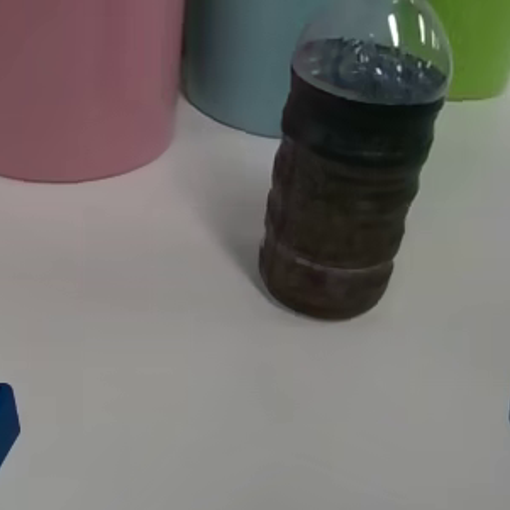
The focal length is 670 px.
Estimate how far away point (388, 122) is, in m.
0.26
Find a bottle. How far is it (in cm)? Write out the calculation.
Position in the image: (354, 136)
Edges: (288, 92), (432, 137)
Span in the image = √((432 − 288)² + (137 − 92)²) = 151 px
Physical span ≈ 6.3 cm
Depth = focal length × physical span ÷ span in the image = 670 × 6.3 ÷ 151 = 28.0 cm
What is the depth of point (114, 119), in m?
0.38
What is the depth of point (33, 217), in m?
0.36
